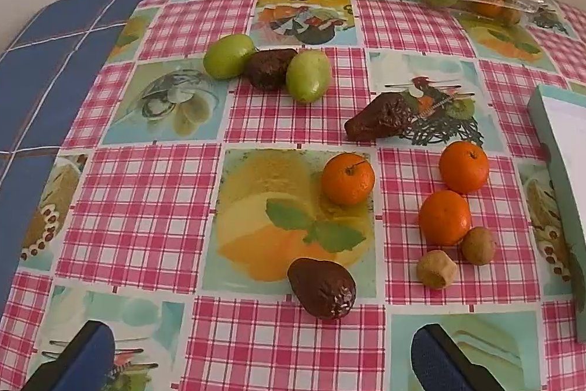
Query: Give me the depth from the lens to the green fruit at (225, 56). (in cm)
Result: ~29.7 cm
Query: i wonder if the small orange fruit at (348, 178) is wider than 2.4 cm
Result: yes
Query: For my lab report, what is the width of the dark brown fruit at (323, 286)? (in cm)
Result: ~3.8 cm
